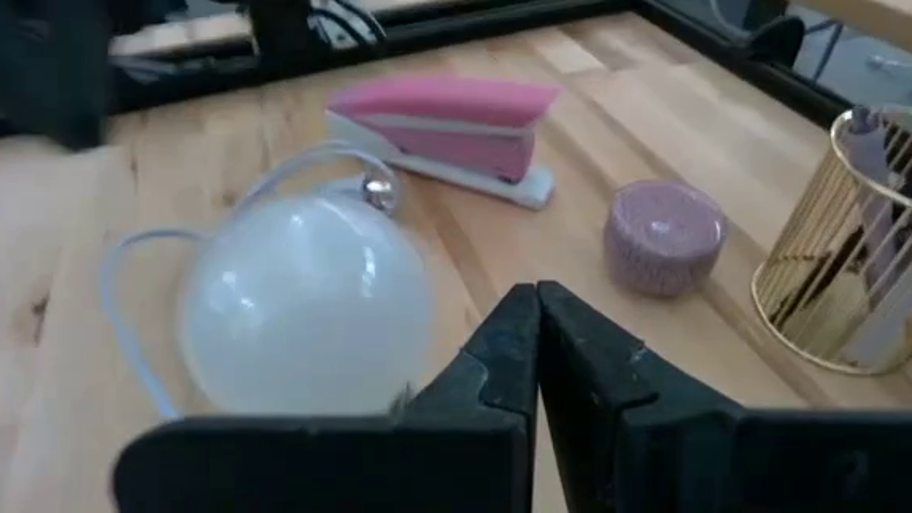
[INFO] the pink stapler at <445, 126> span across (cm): 6.3
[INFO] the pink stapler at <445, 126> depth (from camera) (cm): 30.3
